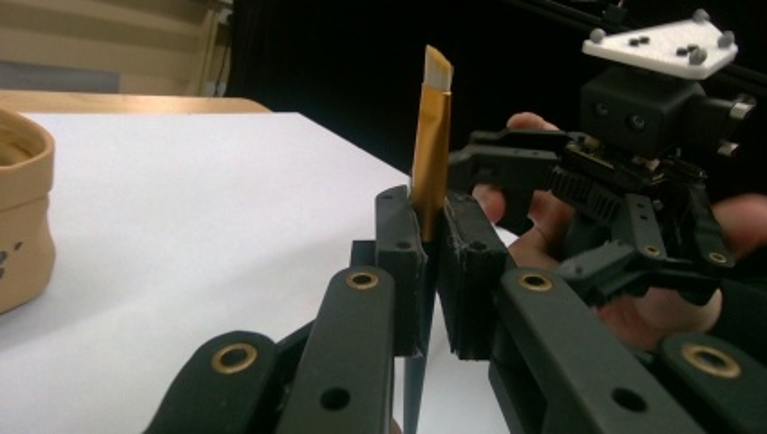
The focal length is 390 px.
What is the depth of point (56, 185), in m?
0.27
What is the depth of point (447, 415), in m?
0.22
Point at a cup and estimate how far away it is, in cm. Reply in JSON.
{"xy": [22, 217], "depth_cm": 16.1}
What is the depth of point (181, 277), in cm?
23.6
